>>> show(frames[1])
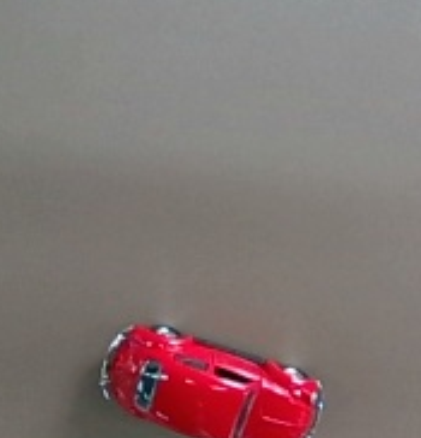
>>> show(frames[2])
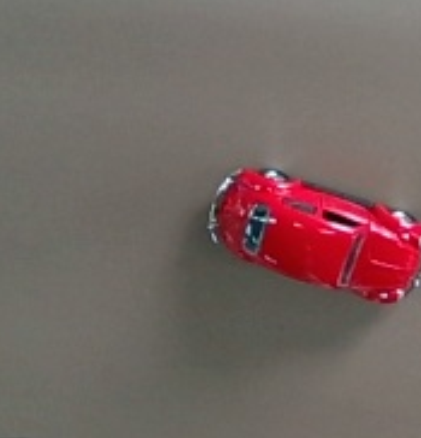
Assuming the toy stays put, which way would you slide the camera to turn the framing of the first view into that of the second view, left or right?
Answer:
Left.
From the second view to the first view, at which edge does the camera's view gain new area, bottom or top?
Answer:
Top.
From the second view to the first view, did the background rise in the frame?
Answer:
No.
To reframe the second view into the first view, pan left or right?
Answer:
Right.
